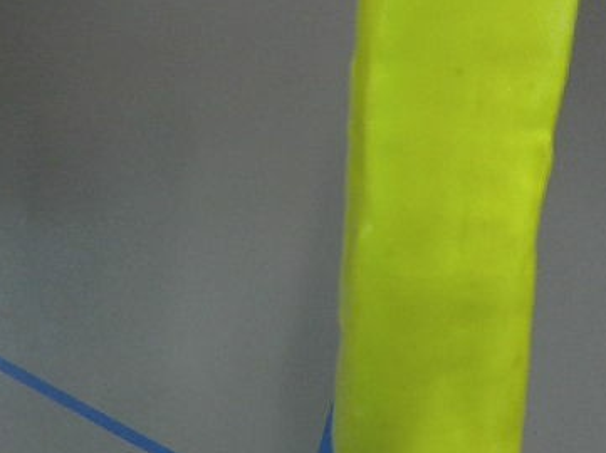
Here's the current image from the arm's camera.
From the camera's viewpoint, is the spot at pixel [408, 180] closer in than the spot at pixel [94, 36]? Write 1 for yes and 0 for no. 1
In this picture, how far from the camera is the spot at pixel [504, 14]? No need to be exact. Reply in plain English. In camera coordinates, the spot at pixel [504, 14] has a depth of 111 millimetres.
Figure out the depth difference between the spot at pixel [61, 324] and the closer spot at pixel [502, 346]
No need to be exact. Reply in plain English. Relative to the camera, the spot at pixel [61, 324] is deeper than the spot at pixel [502, 346] by 404 millimetres.
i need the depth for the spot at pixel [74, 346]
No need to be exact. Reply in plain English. In this image, the depth of the spot at pixel [74, 346] is roughly 527 millimetres.
